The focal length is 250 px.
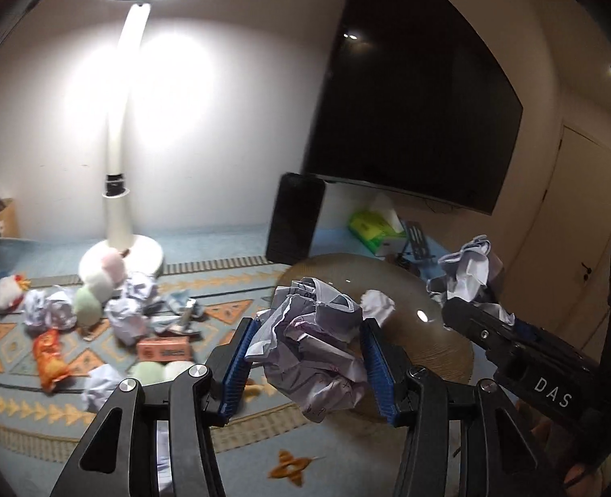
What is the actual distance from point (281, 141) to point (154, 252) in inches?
12.05

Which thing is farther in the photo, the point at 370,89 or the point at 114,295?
the point at 370,89

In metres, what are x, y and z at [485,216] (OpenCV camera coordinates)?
(0.921, -0.173, 1.024)

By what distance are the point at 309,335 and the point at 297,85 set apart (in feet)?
1.479

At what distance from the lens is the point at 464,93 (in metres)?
0.435

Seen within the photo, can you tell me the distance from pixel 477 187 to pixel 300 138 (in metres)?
0.623

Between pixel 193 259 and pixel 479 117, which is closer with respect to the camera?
pixel 193 259

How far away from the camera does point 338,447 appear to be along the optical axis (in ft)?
0.604

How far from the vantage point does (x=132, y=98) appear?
0.272 m

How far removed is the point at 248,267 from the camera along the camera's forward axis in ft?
1.335

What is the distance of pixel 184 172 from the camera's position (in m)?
0.390

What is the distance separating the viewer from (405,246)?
574 millimetres

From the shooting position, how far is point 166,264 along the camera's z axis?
35.7 cm

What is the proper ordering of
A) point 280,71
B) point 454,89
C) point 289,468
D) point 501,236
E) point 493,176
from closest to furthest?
point 289,468 < point 280,71 < point 454,89 < point 493,176 < point 501,236

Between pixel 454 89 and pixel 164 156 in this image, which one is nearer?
pixel 164 156

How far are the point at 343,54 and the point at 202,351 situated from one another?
45.8 centimetres

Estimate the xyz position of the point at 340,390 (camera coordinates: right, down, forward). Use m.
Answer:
(0.015, 0.063, 0.096)

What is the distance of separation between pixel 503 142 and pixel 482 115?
9.51 inches

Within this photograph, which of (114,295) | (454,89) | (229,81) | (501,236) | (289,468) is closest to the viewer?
(289,468)

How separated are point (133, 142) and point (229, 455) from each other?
0.452 m

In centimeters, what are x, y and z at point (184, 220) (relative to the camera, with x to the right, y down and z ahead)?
(-23.1, -5.5, 43.4)

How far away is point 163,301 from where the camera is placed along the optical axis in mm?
293

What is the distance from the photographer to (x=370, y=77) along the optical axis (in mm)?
335
